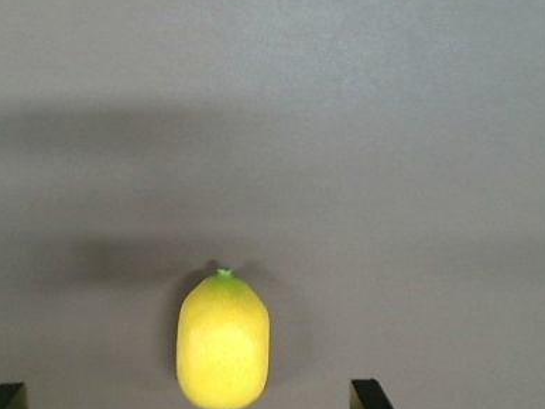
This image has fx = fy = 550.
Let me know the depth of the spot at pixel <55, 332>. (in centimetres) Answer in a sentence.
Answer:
The spot at pixel <55, 332> sits 36.7 centimetres from the camera.
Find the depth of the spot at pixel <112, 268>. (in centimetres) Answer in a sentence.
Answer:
The z-distance from the camera to the spot at pixel <112, 268> is 36.1 centimetres.
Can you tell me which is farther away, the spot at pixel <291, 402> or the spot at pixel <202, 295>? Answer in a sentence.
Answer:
Of the spot at pixel <291, 402> and the spot at pixel <202, 295>, the more distant from the viewpoint is the spot at pixel <291, 402>.
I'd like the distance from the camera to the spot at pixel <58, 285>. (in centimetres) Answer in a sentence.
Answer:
The distance between the lens and the spot at pixel <58, 285> is 36.0 centimetres.
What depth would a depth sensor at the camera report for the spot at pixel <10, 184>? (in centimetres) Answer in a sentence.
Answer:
The picture puts the spot at pixel <10, 184> at a depth of 34.3 centimetres.
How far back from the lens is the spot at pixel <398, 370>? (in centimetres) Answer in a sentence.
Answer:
In this image, the depth of the spot at pixel <398, 370> is roughly 39.2 centimetres.
